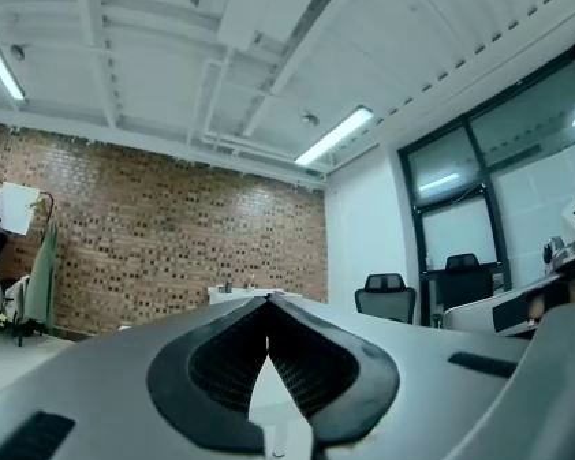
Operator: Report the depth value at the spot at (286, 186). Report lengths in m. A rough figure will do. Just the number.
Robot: 3.27
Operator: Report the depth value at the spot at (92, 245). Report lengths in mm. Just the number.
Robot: 1782
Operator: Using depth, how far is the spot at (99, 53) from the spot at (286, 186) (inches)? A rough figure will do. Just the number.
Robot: 117
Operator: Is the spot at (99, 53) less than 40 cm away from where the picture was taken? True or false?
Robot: false
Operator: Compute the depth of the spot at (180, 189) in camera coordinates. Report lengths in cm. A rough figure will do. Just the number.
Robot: 241
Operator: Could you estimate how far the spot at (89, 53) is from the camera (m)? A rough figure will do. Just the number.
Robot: 0.97
